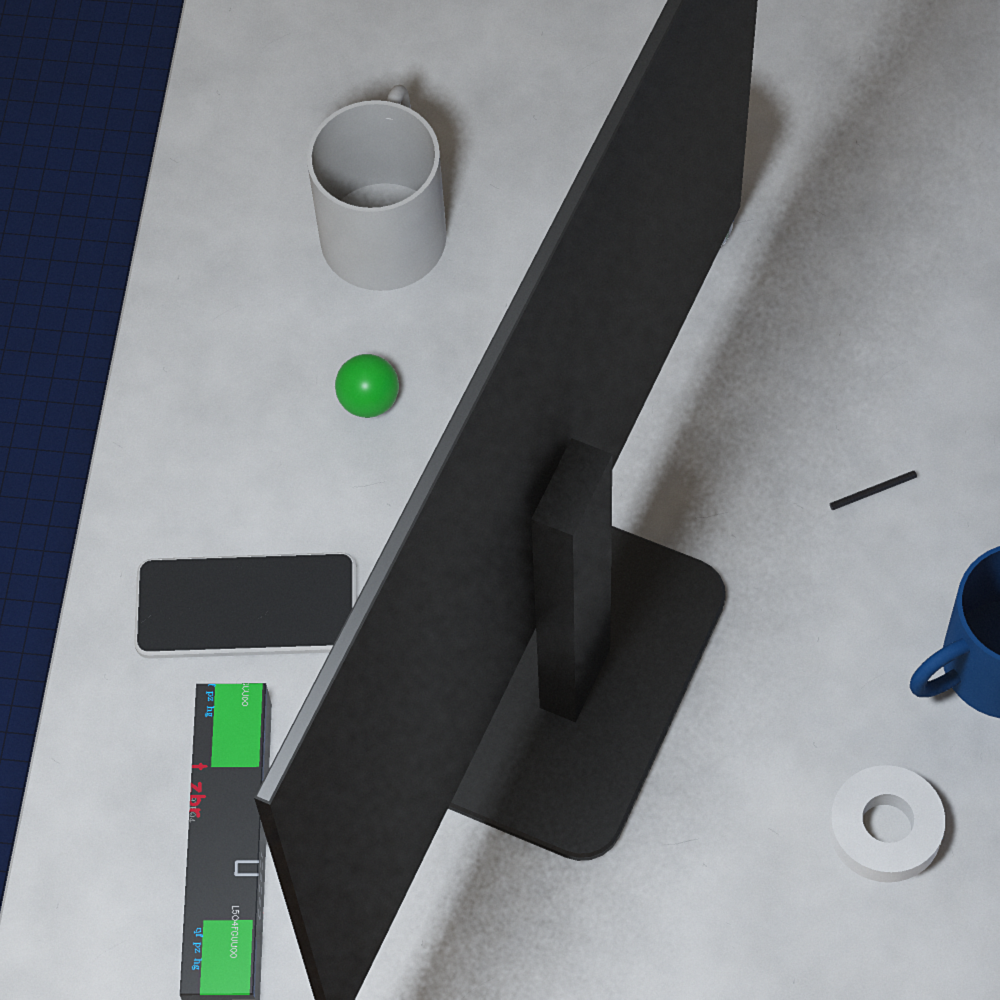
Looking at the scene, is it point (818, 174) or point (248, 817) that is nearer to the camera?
point (248, 817)

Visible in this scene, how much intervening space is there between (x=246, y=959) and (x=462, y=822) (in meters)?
0.166

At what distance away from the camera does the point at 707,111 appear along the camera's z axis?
63.79 inches

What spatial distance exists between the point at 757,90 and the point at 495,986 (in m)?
0.681

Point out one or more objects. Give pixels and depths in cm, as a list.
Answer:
- mug (374, 175): 198.8 cm
- phone (242, 604): 185.0 cm

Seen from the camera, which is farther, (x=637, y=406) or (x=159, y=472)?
(x=159, y=472)

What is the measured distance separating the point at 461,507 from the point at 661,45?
0.848ft

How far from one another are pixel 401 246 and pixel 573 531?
414 mm

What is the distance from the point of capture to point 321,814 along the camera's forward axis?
1.366 metres

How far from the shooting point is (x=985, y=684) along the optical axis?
1.772 m

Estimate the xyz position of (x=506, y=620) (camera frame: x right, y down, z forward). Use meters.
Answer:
(0.004, 0.068, 1.615)

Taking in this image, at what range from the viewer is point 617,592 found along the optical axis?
72.59 inches

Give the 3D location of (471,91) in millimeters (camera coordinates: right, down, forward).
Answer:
(-20, -291, 2035)

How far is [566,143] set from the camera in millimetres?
2013

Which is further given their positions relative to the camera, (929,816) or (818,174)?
(818,174)

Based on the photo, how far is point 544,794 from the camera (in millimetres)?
1783

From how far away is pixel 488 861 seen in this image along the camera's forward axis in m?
1.775

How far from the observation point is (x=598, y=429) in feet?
5.455
